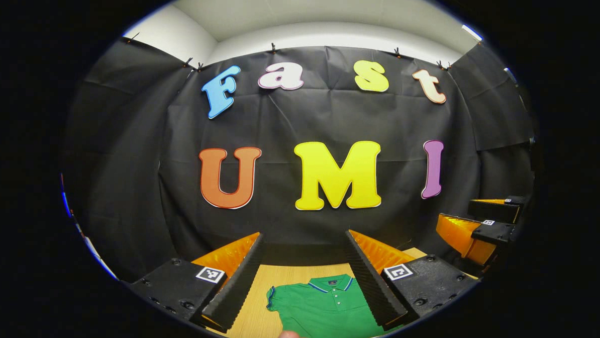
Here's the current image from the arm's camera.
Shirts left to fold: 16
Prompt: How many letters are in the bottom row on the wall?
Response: There are three letters in the bottom row.

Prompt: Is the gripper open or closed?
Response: The gripper is open.

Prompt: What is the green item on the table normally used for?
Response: It is a polo shirt, normally worn as clothing on the upper body.

Prompt: Camera-to-desk at pixel (x=267, y=280) range? Tell me briefly.
Response: About 0.494 m from the camera.

Prompt: What's the distance to point (x=198, y=115) from the camera position? Tell me briefly.
Response: 0.699 m.

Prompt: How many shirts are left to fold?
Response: There are 16 shirts left to fold.

